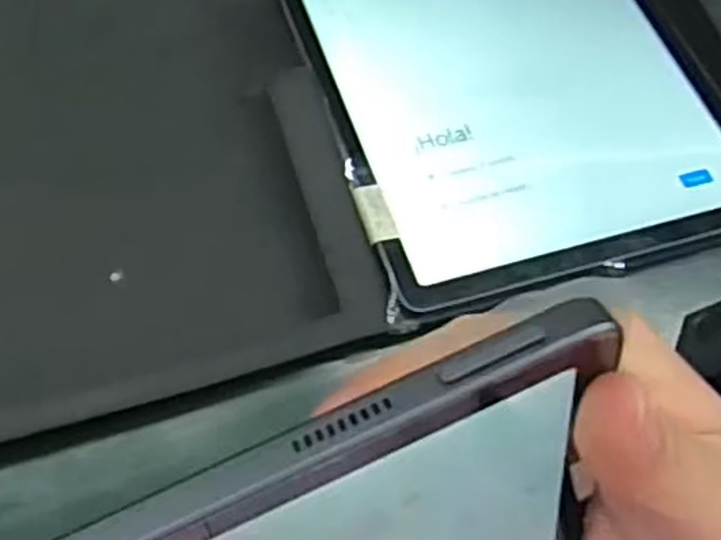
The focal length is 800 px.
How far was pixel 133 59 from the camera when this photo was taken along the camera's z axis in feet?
1.181

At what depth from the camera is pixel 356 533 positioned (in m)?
0.371

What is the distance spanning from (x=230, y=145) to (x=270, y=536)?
16.8 cm

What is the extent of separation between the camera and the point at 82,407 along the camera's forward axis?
1.025 feet

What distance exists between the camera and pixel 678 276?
1.302 ft

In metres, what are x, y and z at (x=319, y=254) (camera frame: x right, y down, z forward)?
(-0.018, -0.008, 0.323)

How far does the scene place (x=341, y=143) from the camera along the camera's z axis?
333mm

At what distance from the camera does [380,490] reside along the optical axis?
374mm

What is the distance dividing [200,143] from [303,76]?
5.7cm

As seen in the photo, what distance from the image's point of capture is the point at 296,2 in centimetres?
35.3

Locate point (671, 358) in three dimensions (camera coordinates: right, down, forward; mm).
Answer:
(66, 17, 201)

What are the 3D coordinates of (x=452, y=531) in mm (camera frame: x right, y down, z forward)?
(34, 105, 373)

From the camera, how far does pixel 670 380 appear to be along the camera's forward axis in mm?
198

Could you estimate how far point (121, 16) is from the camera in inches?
14.22
